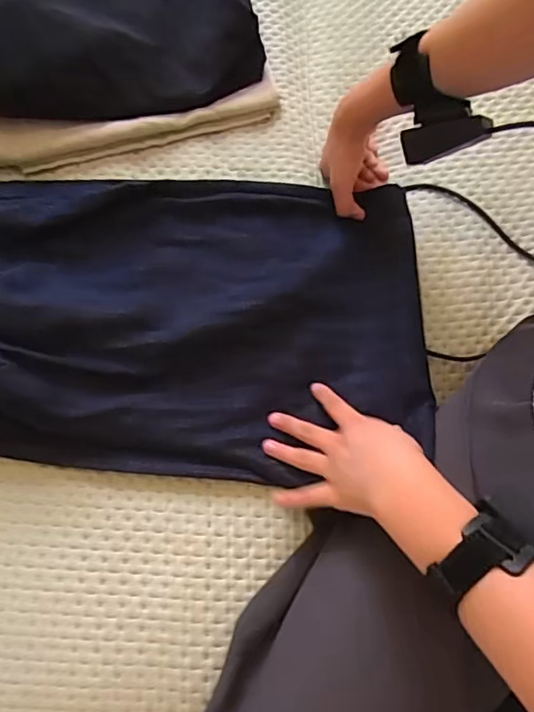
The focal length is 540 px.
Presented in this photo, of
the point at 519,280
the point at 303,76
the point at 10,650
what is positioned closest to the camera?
the point at 10,650

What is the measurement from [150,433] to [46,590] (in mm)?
147

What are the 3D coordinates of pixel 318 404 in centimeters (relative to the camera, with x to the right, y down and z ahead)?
(4.7, 4.3, 48.5)

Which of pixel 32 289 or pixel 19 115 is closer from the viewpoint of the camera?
pixel 32 289

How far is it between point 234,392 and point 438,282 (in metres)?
0.234

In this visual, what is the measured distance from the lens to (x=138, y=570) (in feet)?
1.462

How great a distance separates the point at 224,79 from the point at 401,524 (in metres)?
0.488

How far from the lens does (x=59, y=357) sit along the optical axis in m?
0.458

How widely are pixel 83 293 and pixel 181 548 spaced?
0.238 m

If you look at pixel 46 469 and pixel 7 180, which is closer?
pixel 46 469

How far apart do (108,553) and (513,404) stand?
13.53 inches

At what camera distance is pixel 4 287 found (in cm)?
45.8

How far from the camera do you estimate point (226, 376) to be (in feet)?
1.588

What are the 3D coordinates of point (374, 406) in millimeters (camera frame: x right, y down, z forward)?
(96, 45, 478)

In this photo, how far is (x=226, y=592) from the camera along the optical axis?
17.50 inches

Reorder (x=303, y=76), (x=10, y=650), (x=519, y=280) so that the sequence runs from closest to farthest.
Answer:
1. (x=10, y=650)
2. (x=519, y=280)
3. (x=303, y=76)

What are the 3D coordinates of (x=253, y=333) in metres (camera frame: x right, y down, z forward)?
(-0.012, -0.021, 0.491)

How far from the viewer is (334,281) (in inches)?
20.31

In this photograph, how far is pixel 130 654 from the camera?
42.6cm

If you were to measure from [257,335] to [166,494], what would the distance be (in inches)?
6.34

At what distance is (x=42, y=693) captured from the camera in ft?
1.365

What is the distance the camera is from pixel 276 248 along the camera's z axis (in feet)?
1.686
